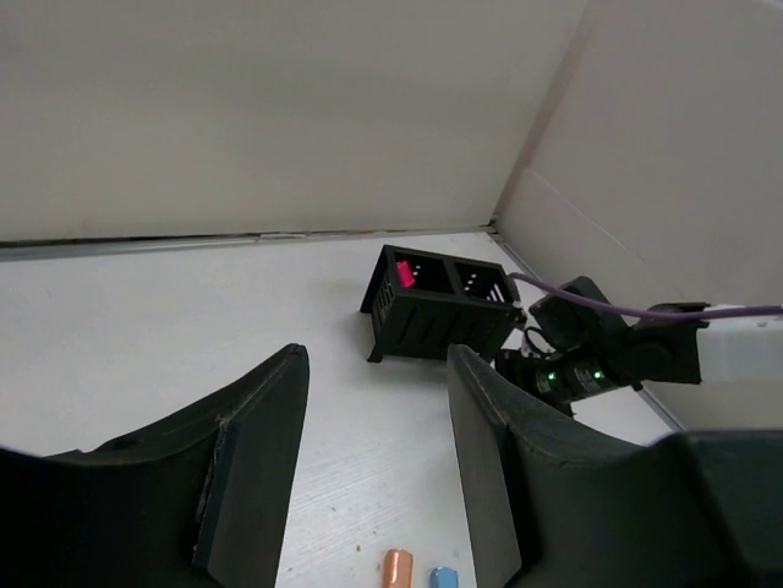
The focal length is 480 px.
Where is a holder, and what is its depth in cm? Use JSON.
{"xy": [439, 300], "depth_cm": 60.2}
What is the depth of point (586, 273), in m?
0.954
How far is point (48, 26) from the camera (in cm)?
50.3
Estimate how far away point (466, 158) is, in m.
0.943
